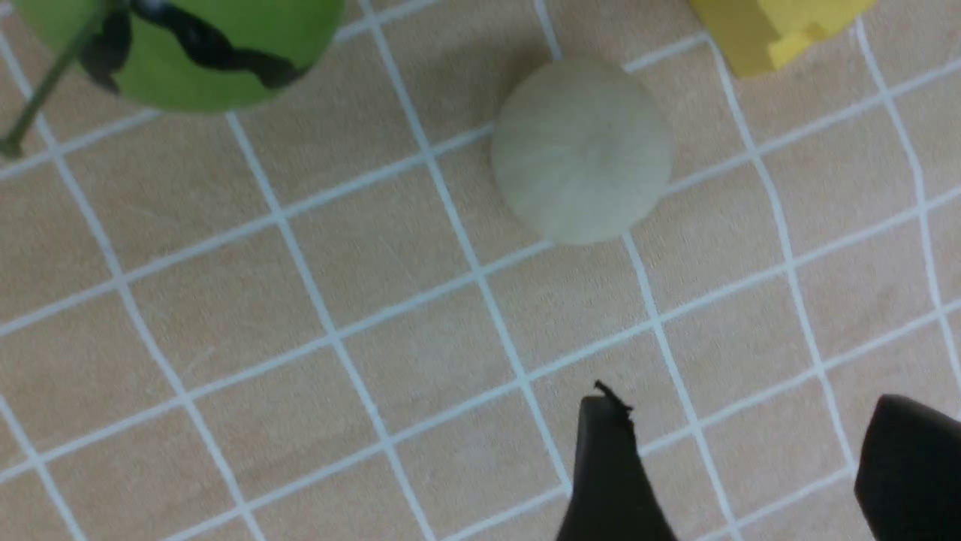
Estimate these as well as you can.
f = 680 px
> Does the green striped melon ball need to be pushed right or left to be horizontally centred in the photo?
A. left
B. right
B
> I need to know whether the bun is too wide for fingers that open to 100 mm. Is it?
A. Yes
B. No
B
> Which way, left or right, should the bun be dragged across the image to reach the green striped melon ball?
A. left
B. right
A
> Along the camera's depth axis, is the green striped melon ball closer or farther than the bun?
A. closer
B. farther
A
